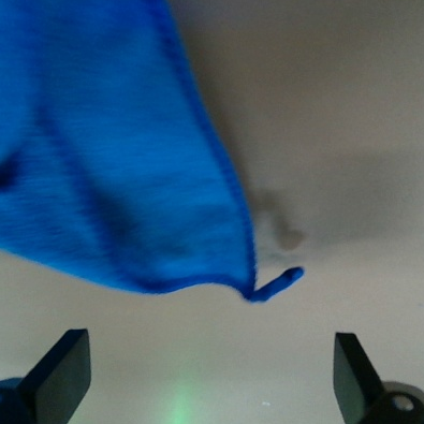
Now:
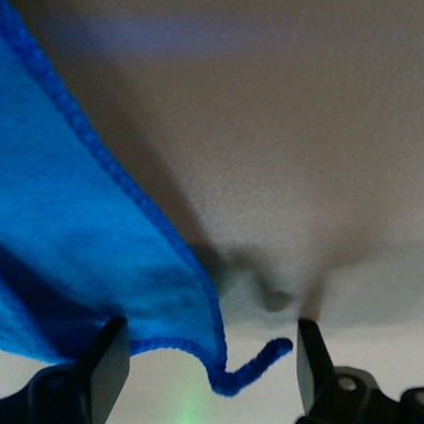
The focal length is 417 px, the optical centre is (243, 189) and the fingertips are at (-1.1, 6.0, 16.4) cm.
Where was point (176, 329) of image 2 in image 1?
[212, 265]
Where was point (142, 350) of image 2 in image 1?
[182, 286]
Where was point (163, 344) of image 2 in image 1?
[199, 280]
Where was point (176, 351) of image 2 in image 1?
[209, 286]
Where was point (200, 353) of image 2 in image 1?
[232, 282]
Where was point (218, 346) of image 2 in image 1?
[250, 271]
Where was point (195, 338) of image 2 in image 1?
[227, 271]
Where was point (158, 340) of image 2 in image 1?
[195, 277]
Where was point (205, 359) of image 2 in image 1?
[237, 284]
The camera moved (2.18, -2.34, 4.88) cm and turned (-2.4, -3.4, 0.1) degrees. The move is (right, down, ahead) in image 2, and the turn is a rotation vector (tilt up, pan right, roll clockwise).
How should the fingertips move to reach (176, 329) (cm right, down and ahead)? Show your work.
Same point in image 1: (212, 265)
Lens distortion: small
Corrected for the turn = (212, 265) rotated by (2.4, 3.4, -0.1) degrees = (237, 247)
Parallax in y = 247 − 329 = -82 px
Pixels from centre = 247 − 189 = 58 px
Depth = (focal length × move down − pixels from centre × move ahead) / parallax = (417 × (-2.34) − 58 × 4.88) / (-82) = (-975.78 − 283.04) / (-82) = -1258.82 / (-82) = 15.4 cm
Right of the camera = (x − centre x) × depth / focal length = (176 − 243) × 15.4 / 417 = -2.5 cm
Down from the camera = (y − centre y) × depth / focal length = (329 − 189) × 15.4 / 417 = 5.2 cm
From the fingertips = (right, down, depth) − fingertips = (-2.5, 5.2, 15.4) − (-1.1, 6.0, 16.4) = (-1.4, -0.8, -1.0) cm
Between the fingers? yes
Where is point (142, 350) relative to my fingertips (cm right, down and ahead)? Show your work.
Same point in image 1: (182, 286)
Lens distortion: small
Corrected for the turn = (182, 286) rotated by (2.4, 3.4, -0.1) degrees = (208, 267)
Parallax in y = 267 − 350 = -83 px
Pixels from centre = 267 − 189 = 78 px
Depth = (focal length × move down − pixels from centre × move ahead) / parallax = (417 × (-2.34) − 78 × 4.88) / (-83) = (-975.78 − 380.64) / (-83) = -1356.42 / (-83) = 16.3 cm
Right of the camera = (x − centre x) × depth / focal length = (142 − 243) × 16.3 / 417 = -3.9 cm
Down from the camera = (y − centre y) × depth / focal length = (350 − 189) × 16.3 / 417 = 6.3 cm
From the fingertips = (right, down, depth) − fingertips = (-3.9, 6.3, 16.3) − (-1.1, 6.0, 16.4) = (-2.8, 0.3, -0.1) cm
Between the fingers? maybe
